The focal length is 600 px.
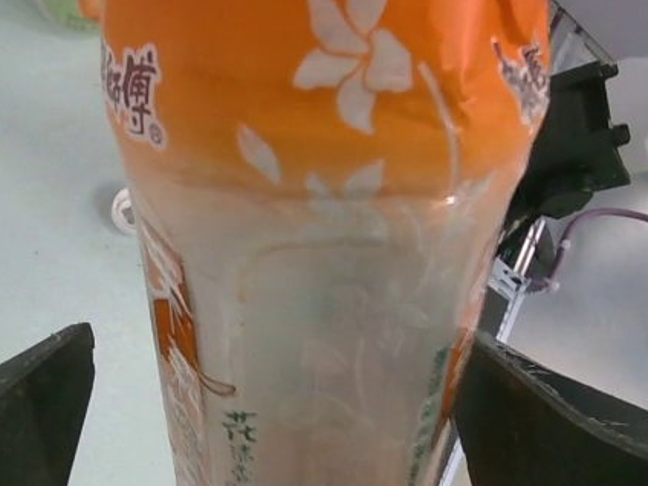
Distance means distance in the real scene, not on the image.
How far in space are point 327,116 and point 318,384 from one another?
4.4 cm

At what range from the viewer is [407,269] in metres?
0.086

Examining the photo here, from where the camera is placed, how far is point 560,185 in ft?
1.373

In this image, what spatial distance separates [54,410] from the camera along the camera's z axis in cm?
11.7

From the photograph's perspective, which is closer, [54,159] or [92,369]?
[92,369]

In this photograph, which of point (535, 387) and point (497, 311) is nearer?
point (535, 387)

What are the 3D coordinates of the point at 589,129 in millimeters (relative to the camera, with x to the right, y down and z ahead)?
(169, -73, 399)

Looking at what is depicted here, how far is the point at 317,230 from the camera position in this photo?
78 mm

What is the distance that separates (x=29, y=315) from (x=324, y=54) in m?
0.324

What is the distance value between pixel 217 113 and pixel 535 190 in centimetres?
39.9

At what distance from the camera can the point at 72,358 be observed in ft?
0.418

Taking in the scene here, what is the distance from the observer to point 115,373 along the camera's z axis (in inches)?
13.70

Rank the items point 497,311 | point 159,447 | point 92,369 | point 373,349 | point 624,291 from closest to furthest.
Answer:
point 373,349, point 92,369, point 159,447, point 497,311, point 624,291

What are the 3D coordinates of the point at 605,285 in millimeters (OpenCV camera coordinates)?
(267, 41, 588)

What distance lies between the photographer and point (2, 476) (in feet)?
0.308

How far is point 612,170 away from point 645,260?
269 mm

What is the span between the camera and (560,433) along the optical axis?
0.091 metres

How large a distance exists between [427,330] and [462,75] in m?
0.040

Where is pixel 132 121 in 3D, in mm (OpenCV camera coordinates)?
(-24, -15, 74)

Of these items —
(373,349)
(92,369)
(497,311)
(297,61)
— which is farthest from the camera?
(497,311)

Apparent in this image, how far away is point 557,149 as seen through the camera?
40.9cm

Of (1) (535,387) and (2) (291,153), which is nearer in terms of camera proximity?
(2) (291,153)

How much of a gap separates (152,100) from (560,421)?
7.4cm
